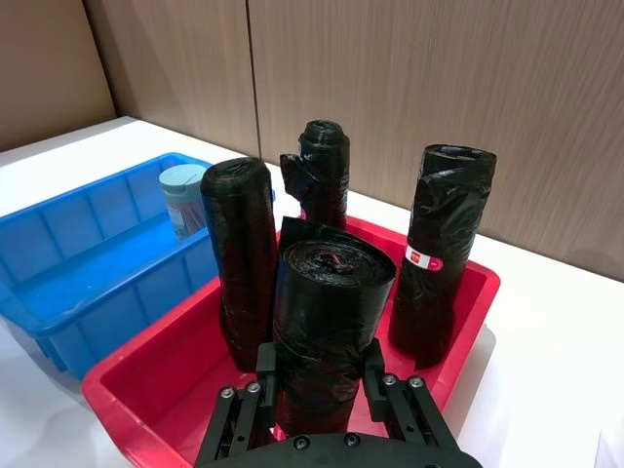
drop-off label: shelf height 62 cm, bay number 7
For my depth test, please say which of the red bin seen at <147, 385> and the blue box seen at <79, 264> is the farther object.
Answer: The blue box is more distant.
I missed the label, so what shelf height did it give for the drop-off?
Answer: 62 cm
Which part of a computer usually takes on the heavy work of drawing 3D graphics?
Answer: The graphics card (GPU)
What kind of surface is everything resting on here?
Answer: A white tabletop
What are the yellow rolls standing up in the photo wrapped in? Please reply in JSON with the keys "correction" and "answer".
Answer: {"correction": "The rolls are black, not yellow.", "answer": "They look like rolls of shiny black plastic."}
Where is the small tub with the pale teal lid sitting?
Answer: It is in the blue bin.
